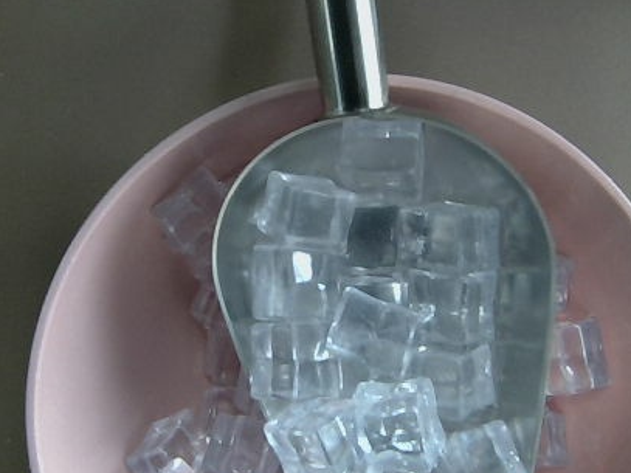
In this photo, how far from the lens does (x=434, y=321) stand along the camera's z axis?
0.221 m

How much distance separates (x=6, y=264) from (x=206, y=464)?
129 mm

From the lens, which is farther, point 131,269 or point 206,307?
point 206,307

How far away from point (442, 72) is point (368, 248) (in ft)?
0.394

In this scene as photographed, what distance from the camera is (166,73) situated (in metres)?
0.311

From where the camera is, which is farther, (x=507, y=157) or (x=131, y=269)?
(x=131, y=269)

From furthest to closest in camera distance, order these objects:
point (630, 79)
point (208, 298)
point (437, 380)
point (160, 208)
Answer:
point (630, 79) > point (208, 298) > point (160, 208) > point (437, 380)

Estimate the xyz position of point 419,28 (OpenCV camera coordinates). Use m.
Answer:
(0.045, -0.090, 0.311)

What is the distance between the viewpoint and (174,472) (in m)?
0.244

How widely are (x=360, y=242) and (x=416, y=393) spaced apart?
0.049 metres

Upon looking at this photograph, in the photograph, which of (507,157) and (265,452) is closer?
(507,157)

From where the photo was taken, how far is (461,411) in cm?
22.0

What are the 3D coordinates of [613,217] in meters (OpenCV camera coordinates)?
(0.091, -0.006, 0.218)

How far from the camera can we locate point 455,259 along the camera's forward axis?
22.0cm

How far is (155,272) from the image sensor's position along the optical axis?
0.264m

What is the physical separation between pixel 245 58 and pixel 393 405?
0.552 ft

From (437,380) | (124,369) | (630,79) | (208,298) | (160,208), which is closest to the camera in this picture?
(437,380)

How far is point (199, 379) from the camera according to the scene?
0.964ft

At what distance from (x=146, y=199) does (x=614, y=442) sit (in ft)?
0.590

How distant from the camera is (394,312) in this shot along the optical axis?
215mm

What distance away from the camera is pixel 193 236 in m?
0.247

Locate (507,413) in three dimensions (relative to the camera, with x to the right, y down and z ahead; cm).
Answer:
(6.0, 5.5, 22.3)

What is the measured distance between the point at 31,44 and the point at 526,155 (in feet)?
0.706
